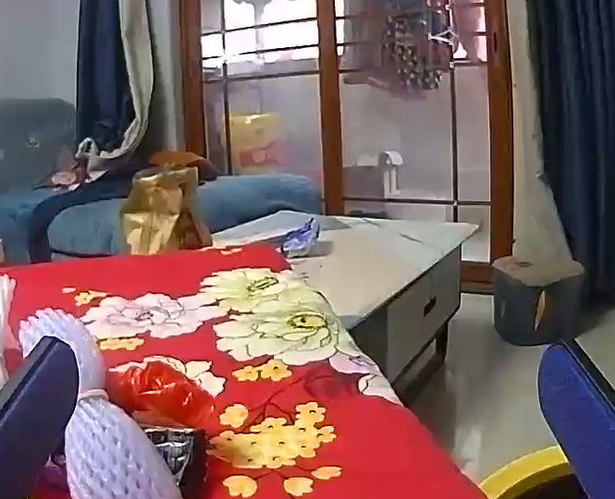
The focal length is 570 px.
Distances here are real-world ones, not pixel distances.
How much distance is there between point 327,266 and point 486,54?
56.85 inches

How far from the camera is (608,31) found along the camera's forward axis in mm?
1690

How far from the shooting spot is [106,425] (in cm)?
28.2

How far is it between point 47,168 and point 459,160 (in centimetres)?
215.6

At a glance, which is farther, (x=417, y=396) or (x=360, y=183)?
(x=360, y=183)

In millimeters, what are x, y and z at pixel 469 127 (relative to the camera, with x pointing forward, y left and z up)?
(2348, -702, 517)

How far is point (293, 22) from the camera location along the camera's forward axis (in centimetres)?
261.3

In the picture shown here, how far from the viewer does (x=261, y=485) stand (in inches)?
12.54

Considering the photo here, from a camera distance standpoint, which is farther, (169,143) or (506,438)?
(169,143)

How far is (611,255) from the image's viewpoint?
1.89 m

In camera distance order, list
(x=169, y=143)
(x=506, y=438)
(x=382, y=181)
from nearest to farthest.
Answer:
(x=506, y=438), (x=382, y=181), (x=169, y=143)

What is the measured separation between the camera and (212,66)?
2895mm

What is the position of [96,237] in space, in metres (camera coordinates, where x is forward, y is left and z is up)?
(1.951, 0.759, 0.034)

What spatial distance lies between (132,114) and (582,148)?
6.836ft

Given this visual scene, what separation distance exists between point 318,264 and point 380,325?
0.851ft

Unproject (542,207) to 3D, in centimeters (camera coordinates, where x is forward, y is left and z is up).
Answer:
(190.6, -83.9, 13.7)

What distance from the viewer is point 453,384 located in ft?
5.15

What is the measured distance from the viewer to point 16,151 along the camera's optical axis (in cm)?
274.7

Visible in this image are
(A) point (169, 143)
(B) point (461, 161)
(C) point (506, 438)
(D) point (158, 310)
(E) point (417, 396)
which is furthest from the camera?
(A) point (169, 143)

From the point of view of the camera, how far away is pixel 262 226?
1712 millimetres

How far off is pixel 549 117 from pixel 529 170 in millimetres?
205

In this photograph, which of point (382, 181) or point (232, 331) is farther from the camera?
point (382, 181)

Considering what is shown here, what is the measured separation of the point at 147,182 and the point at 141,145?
177.7cm
